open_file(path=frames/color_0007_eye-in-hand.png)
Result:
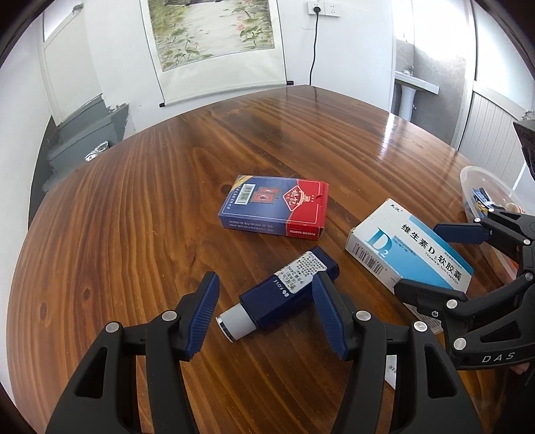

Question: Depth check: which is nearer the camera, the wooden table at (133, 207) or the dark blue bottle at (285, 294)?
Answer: dark blue bottle

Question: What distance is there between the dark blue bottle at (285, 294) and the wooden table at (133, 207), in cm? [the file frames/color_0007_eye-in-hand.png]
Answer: 22.3

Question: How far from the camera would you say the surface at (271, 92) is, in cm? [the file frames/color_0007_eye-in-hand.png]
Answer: 53.9

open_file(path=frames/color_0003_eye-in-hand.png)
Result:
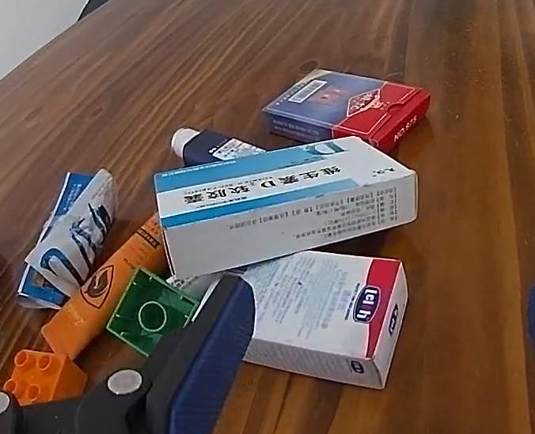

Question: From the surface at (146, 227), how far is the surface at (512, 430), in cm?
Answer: 19.0

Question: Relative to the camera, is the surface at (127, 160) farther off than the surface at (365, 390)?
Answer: Yes

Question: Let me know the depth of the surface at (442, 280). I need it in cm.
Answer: 19.9

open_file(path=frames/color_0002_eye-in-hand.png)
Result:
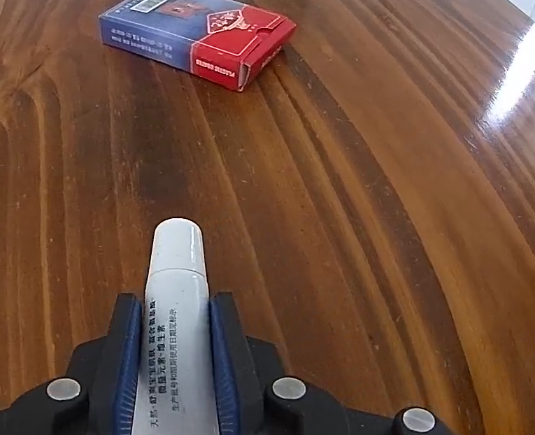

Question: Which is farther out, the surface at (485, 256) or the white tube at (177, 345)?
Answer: surface at (485, 256)

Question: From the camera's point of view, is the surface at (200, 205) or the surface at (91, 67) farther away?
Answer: surface at (91, 67)

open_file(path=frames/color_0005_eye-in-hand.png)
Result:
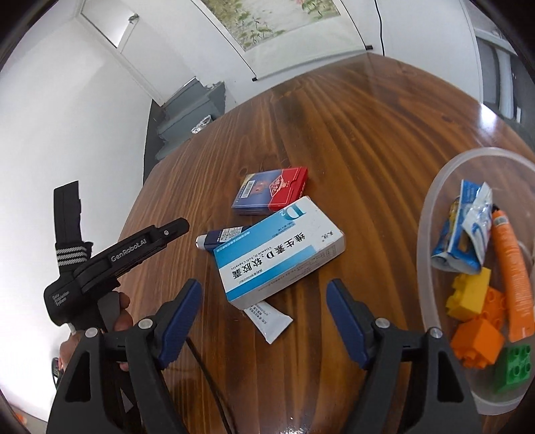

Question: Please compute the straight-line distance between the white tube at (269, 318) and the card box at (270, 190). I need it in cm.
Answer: 14.2

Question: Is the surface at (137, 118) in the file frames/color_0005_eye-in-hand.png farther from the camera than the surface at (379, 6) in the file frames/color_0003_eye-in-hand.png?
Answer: Yes

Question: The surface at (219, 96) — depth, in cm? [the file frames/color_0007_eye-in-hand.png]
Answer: 97.9

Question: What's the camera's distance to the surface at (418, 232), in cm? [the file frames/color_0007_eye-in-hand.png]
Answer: 13.2

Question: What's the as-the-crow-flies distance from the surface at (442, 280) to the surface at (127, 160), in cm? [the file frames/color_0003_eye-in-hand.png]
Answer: 24.1

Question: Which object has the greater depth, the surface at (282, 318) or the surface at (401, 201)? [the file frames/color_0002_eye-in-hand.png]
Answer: surface at (401, 201)

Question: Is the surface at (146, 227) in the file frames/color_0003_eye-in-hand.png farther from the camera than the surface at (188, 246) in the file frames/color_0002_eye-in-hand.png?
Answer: Yes

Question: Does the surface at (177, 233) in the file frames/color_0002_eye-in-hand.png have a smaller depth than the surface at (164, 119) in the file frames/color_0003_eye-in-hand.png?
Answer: Yes

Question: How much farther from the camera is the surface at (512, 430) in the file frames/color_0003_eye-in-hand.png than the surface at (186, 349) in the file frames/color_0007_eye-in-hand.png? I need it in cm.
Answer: 8.0

